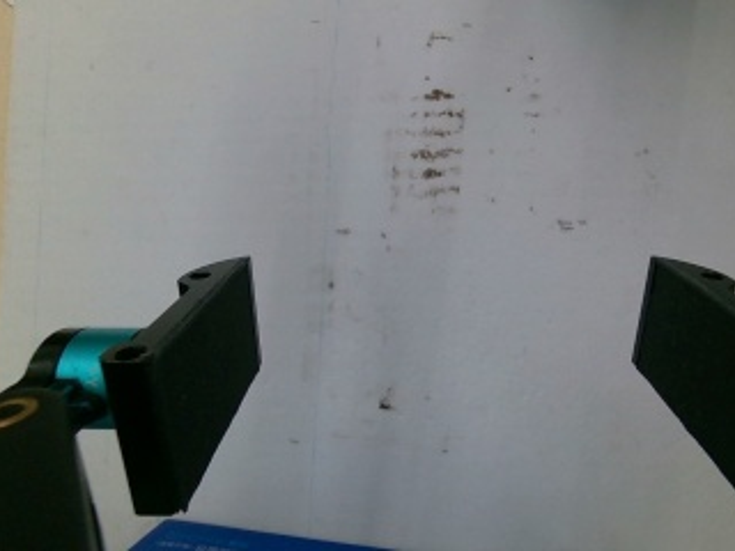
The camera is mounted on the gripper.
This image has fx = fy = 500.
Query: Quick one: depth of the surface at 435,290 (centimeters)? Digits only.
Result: 28.5
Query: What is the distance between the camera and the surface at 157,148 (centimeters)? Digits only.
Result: 31.2
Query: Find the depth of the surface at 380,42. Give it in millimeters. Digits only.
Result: 289
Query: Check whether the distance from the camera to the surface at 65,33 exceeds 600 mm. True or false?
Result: false
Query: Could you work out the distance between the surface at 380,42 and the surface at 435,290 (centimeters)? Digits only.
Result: 14.7
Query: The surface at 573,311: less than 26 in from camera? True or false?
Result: true
